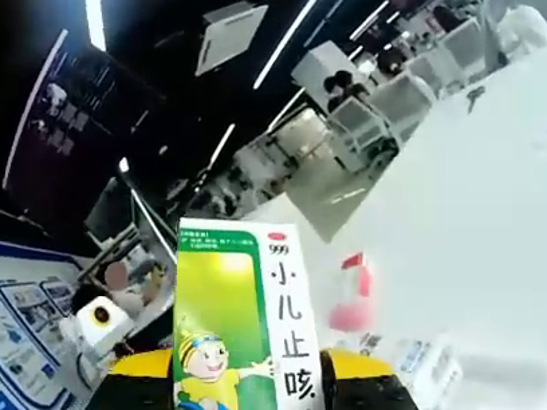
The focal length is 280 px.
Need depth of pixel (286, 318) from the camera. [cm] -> The depth is 9.7 centimeters.
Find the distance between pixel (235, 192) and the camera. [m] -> Estimated at 5.222 meters.
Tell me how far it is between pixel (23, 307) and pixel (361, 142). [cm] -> My estimate is 372.5 centimeters.
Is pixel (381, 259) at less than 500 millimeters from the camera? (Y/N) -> Y
